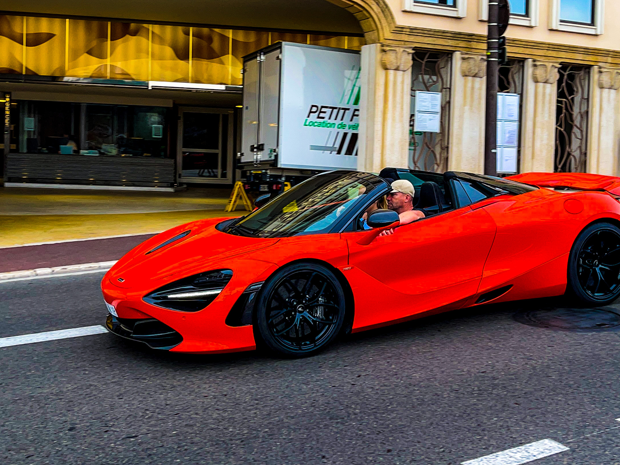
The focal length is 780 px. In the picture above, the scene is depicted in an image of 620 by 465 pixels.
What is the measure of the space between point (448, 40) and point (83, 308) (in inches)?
392

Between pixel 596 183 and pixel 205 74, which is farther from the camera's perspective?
pixel 205 74

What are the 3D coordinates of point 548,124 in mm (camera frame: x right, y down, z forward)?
(5073, -2309, 16313)

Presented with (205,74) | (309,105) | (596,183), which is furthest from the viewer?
(205,74)

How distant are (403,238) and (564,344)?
4.61 feet

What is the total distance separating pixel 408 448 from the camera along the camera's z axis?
3.99 meters

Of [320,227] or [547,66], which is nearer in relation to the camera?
[320,227]

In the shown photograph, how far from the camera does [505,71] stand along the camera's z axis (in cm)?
1616

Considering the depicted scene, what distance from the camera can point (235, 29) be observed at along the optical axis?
66.9ft

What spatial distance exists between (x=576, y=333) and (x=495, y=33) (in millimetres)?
7576

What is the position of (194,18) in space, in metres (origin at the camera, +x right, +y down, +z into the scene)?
(-2.92, -5.43, 19.40)

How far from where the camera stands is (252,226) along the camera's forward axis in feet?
20.3

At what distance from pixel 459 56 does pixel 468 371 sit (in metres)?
10.9

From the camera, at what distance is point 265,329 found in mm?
5316

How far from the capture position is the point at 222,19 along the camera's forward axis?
19329mm

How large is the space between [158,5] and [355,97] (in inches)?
239

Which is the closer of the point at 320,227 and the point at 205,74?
the point at 320,227

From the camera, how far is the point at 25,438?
421 centimetres

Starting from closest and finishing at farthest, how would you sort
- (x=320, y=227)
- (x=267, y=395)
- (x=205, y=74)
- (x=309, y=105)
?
(x=267, y=395), (x=320, y=227), (x=309, y=105), (x=205, y=74)

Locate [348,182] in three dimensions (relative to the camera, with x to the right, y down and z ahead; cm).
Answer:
(32, -42, 643)

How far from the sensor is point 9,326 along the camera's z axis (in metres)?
6.62

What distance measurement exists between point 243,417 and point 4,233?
29.3 feet

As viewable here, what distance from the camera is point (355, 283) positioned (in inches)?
221
